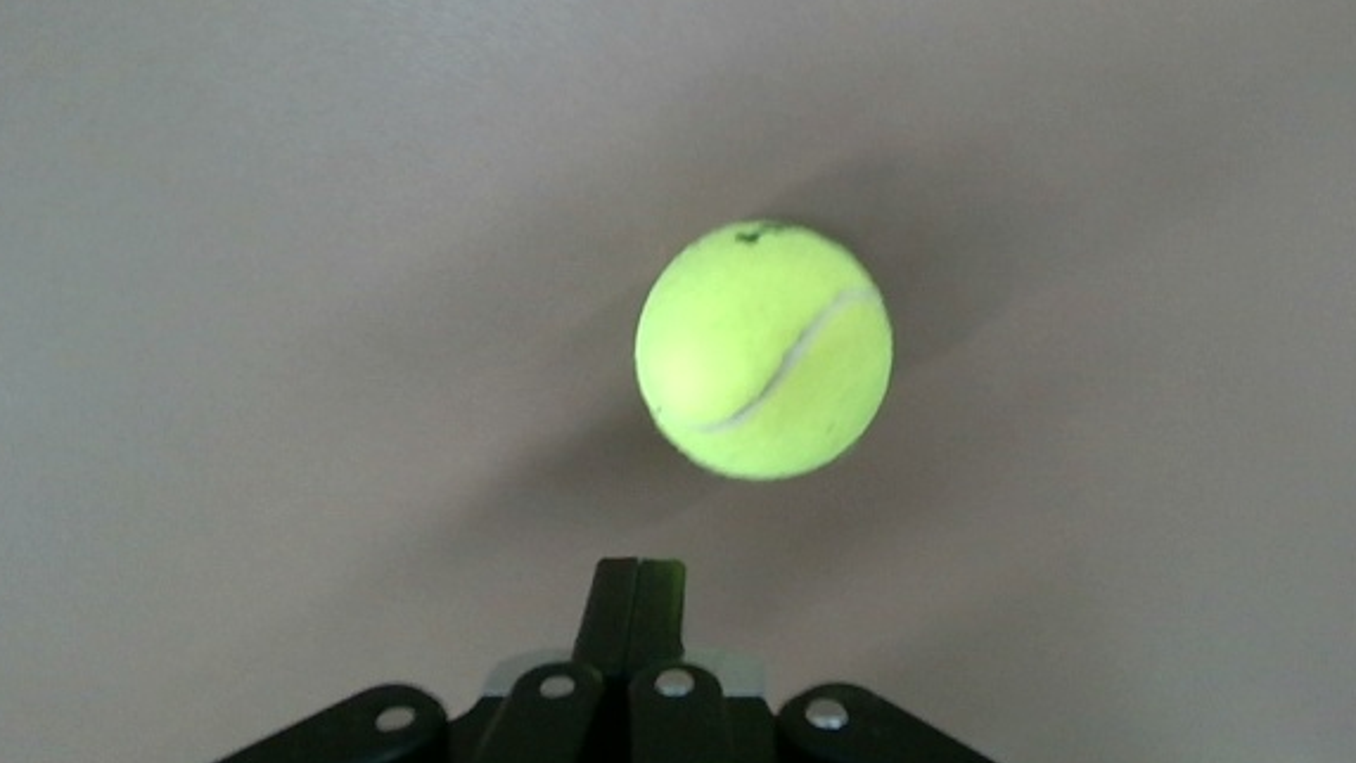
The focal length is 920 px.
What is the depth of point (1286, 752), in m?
0.306
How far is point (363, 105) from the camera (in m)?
0.246
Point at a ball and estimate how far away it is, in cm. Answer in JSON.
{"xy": [764, 351], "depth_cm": 21.7}
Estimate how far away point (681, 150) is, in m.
0.253
